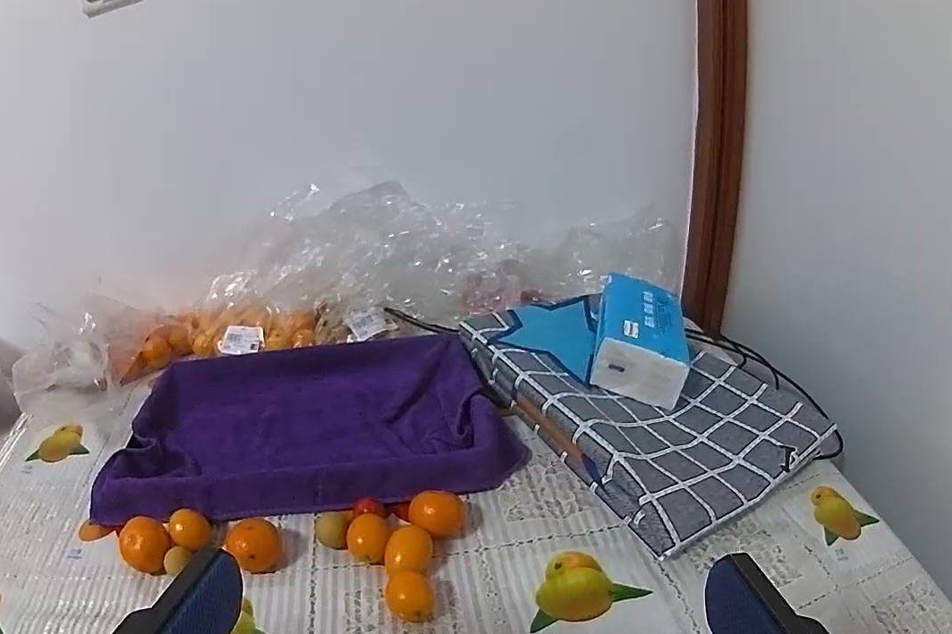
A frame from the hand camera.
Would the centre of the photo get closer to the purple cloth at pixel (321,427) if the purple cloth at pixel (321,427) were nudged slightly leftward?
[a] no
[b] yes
a
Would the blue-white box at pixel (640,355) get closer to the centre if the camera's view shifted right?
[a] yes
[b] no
a
